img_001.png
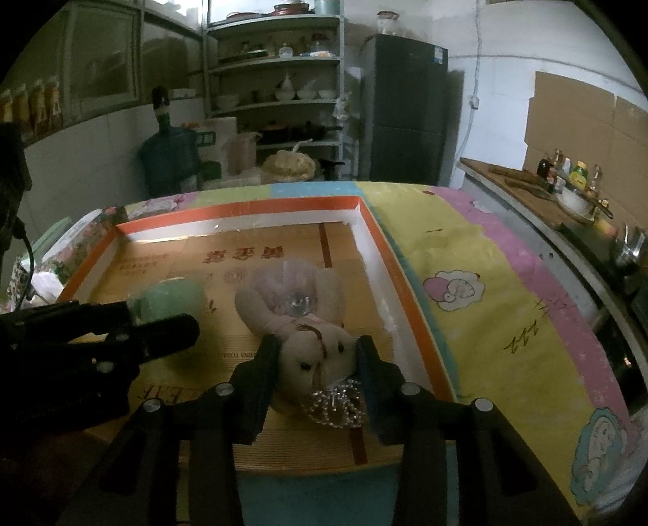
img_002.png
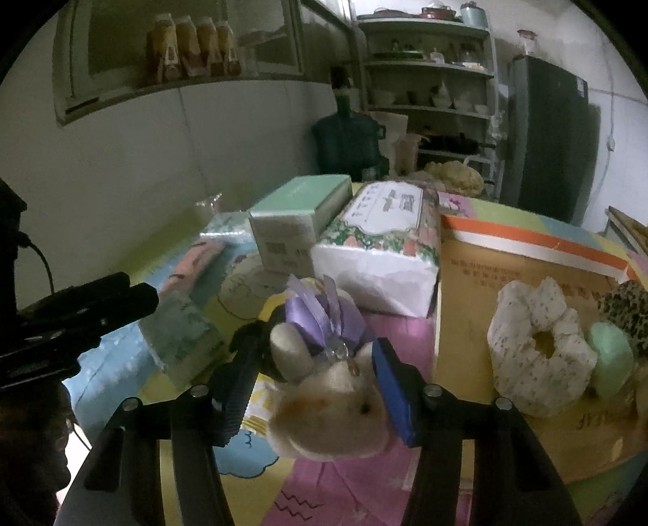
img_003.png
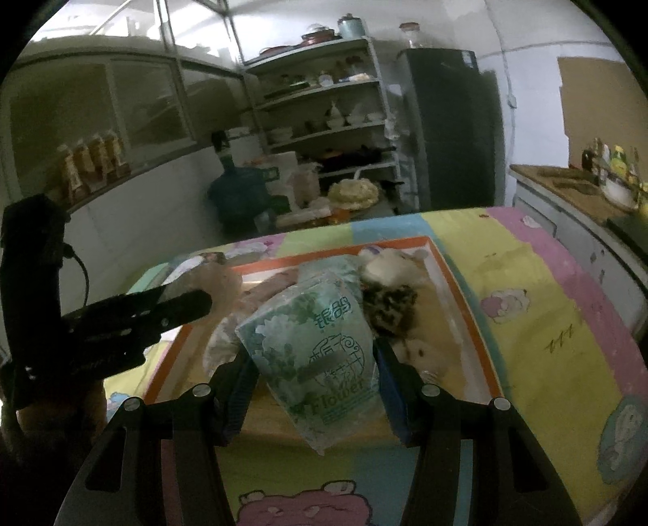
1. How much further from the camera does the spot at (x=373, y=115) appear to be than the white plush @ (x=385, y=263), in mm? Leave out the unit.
1377
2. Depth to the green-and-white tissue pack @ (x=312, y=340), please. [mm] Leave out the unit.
104
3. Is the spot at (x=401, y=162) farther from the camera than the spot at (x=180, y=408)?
yes
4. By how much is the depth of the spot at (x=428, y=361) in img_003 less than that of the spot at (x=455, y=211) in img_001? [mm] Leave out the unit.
148
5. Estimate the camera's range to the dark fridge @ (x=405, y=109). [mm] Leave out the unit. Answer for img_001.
1404
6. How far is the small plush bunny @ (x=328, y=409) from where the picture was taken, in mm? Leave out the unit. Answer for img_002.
95
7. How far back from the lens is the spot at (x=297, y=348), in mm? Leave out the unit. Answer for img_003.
102
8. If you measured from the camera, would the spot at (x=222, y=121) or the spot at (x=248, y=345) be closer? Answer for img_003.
spot at (x=248, y=345)
